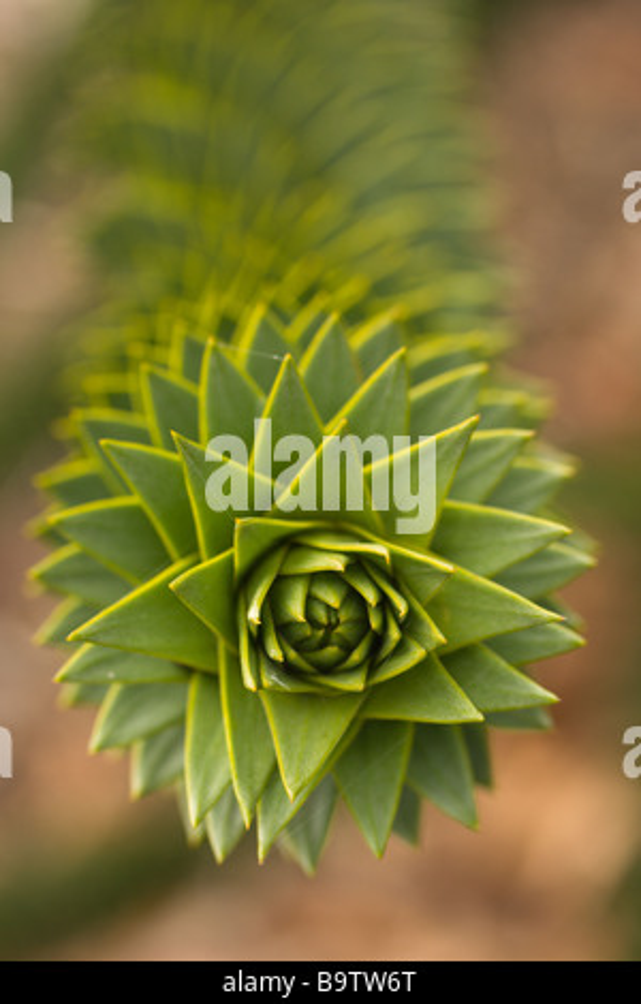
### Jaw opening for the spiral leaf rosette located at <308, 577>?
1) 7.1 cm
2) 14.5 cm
1

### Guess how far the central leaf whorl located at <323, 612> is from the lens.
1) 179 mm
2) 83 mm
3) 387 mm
1

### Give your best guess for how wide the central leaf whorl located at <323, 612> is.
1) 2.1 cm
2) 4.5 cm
1

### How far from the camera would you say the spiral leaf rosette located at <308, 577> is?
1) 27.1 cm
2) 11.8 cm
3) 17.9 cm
3

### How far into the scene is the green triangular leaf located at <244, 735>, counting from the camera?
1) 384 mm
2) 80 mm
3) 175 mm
3

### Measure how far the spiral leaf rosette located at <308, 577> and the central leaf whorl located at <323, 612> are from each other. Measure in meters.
0.005 m

